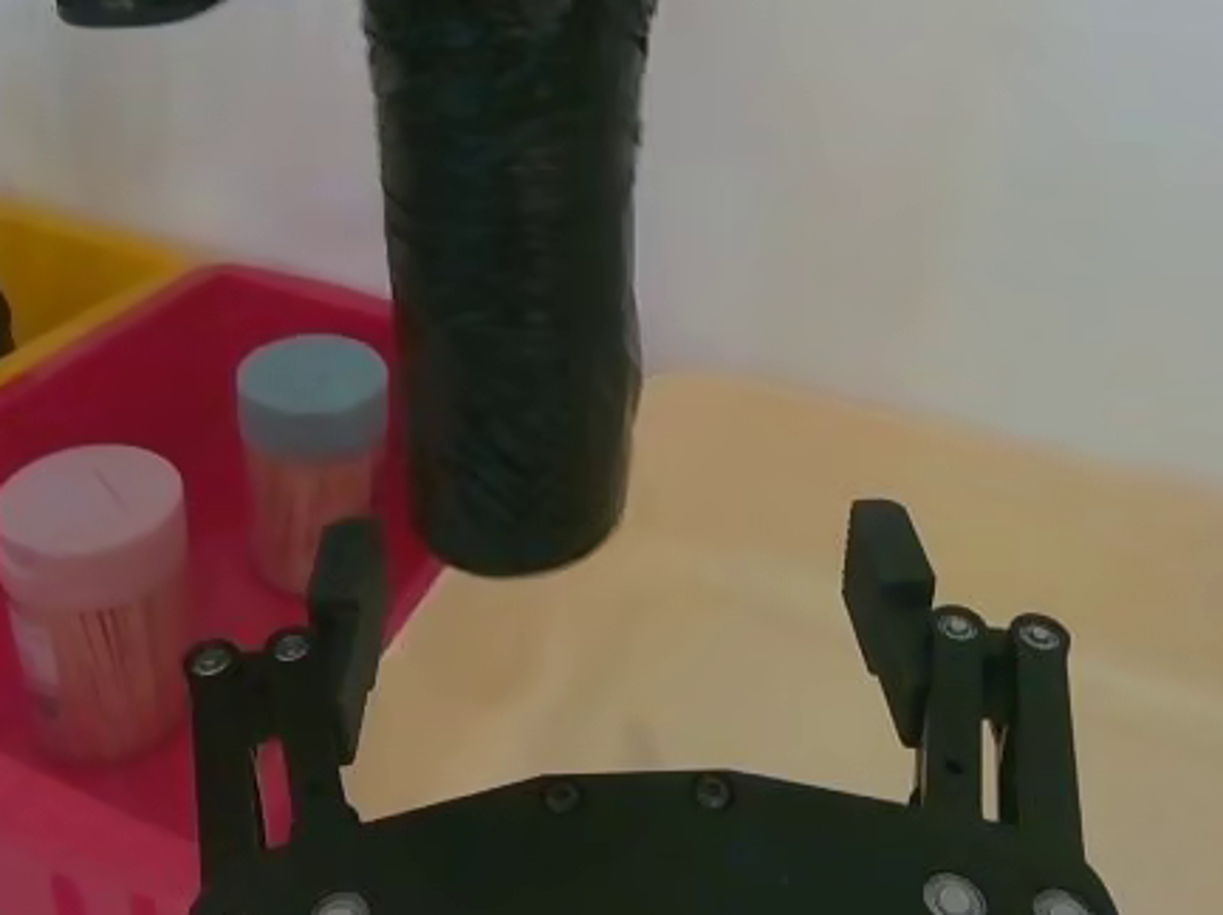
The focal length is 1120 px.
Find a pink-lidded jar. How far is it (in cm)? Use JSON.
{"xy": [88, 518], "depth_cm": 29.9}
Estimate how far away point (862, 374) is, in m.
0.406
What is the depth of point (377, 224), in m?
0.456
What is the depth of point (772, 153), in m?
0.387
